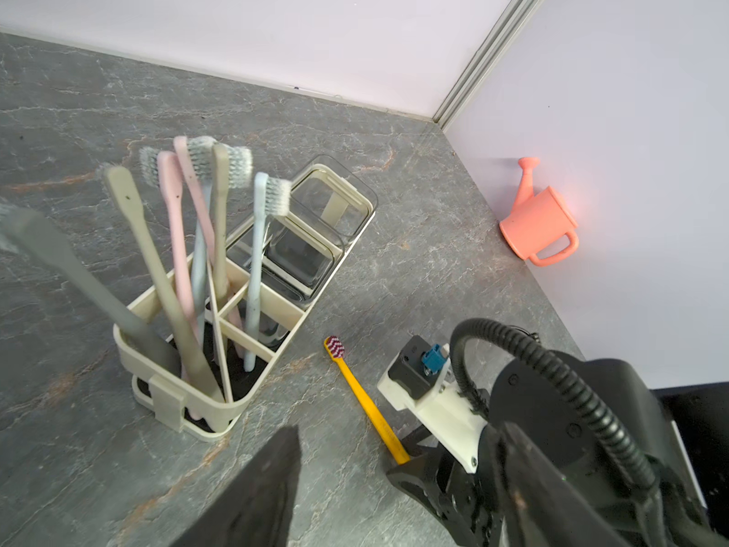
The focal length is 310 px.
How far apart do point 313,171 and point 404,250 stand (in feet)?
0.657

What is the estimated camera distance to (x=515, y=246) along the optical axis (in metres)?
0.611

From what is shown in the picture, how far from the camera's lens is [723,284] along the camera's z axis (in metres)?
0.448

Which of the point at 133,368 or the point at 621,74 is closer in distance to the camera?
the point at 133,368

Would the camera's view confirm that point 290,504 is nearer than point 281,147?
Yes

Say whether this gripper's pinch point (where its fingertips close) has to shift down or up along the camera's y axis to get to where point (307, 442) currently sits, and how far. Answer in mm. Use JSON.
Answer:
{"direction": "down", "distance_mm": 93}

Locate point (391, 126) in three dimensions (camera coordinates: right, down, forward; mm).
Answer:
(57, -286, 631)

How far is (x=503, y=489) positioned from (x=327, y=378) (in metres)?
0.261

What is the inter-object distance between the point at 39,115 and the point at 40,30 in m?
0.139

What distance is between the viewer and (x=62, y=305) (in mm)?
259

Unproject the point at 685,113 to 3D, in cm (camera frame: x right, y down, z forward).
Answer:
(52.1, -24.4, 45.0)

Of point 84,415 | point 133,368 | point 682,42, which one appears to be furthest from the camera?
point 682,42

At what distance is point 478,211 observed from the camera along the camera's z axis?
0.633 metres

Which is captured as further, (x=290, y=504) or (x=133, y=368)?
(x=133, y=368)

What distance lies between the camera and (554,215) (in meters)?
0.560

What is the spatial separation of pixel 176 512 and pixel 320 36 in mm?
595

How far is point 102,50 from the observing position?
0.386m

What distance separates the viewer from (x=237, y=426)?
10.52 inches

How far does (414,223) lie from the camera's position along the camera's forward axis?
0.513m

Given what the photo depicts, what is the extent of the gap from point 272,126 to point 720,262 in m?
0.734

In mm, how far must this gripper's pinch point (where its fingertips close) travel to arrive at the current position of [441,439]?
129

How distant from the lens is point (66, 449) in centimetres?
22.2

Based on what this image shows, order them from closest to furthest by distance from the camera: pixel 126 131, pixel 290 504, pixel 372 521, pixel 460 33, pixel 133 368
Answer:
pixel 290 504 → pixel 133 368 → pixel 372 521 → pixel 126 131 → pixel 460 33

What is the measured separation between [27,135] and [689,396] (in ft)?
1.719

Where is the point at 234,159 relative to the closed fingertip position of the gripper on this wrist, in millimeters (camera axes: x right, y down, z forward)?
(-69, -99, 54)

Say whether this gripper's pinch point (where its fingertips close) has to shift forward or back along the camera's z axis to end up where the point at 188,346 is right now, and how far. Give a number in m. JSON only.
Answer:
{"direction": "forward", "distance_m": 0.101}

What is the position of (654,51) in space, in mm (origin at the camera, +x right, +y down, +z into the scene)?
(485, -347, 466)
